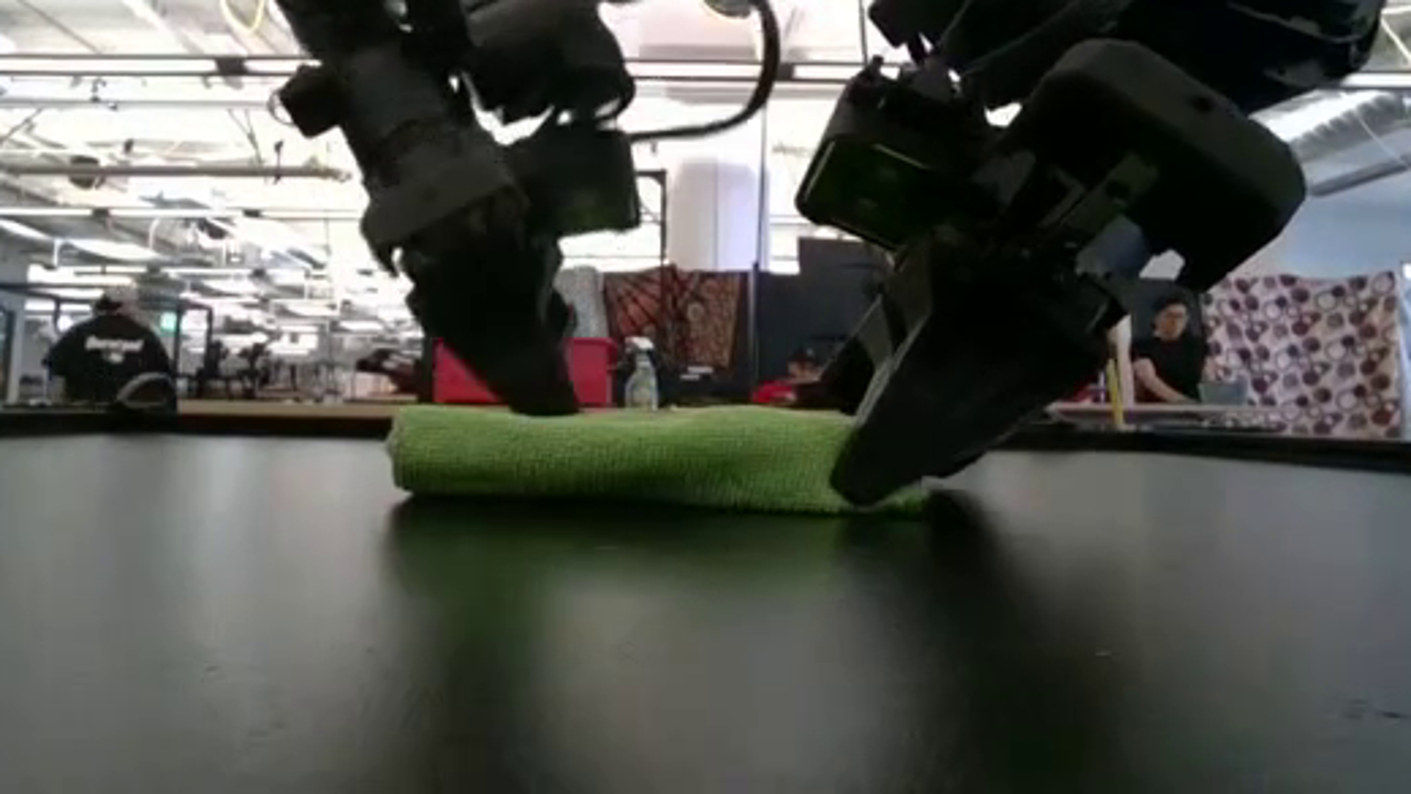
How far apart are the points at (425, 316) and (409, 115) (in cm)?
10.2
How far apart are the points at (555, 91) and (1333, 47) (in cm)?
29.8
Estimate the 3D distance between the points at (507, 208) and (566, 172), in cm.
4.7
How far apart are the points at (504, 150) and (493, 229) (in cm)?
4.0
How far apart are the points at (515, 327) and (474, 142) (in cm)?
7.6
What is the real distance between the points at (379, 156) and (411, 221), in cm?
10.3
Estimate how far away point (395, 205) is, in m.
0.297
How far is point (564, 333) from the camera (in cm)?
40.4
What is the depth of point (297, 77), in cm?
40.4
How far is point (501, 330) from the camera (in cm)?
34.3
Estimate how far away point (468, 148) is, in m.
0.302
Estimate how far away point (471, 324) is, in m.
0.339
